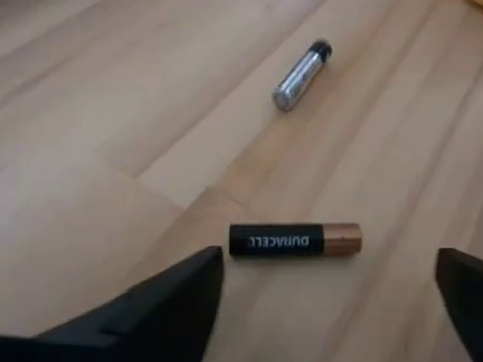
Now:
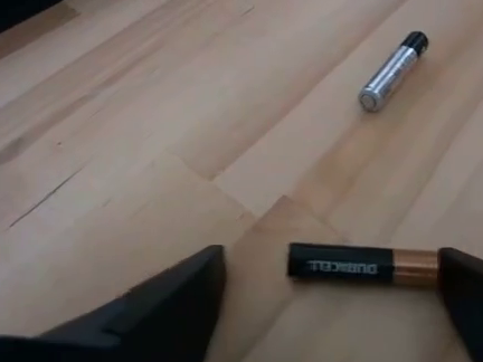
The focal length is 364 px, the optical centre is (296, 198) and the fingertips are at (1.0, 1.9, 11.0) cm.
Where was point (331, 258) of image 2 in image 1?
[268, 235]
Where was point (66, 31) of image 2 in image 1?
out of view
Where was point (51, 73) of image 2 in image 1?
out of view
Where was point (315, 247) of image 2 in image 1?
[251, 227]
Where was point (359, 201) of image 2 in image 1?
[279, 187]
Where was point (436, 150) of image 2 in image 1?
[342, 140]
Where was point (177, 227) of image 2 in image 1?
[105, 223]
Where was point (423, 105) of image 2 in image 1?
[329, 103]
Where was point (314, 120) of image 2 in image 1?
[233, 119]
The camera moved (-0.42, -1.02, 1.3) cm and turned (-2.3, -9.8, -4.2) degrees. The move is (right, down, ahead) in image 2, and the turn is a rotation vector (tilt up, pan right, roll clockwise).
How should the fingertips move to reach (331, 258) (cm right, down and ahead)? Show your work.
Match in image 1: (268, 235)
Lens distortion: small
Corrected for the turn = (268, 235) rotated by (2.3, 9.8, 4.2) degrees = (328, 220)
Shift in y = 220 - 258 = -38 px
Pixels from centre = 220 - 198 = 22 px
Depth = (focal length · move down - pixels from centre · move ahead) / shift = (364 · (-1.02) - 22 · 1.3) / (-38) = (-371.28 - 28.6) / (-38) = -399.88 / (-38) = 10.5 cm
Right of the camera = (x - centre x) · depth / focal length = (331 - 296) · 10.5 / 364 = 1.0 cm
Down from the camera = (y - centre y) · depth / focal length = (258 - 198) · 10.5 / 364 = 1.7 cm
From the fingertips = (right, down, depth) - fingertips = (1.0, 1.7, 10.5) - (1.0, 1.9, 11.0) = (0.0, -0.2, -0.5) cm
Between the fingers? yes
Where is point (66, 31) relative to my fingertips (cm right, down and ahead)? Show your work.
Match in image 1: out of view, so can't triangulate
Estimated depth ≈ 15.9 cm
Right of the camera ≈ -10.2 cm
Down from the camera ≈ -7.4 cm
From the fingertips = (right, down, depth) - fingertips = (-10.2, -7.4, 15.9) - (1.0, 1.9, 11.0) = (-11.2, -9.3, 4.9) cm
Between the fingers? no
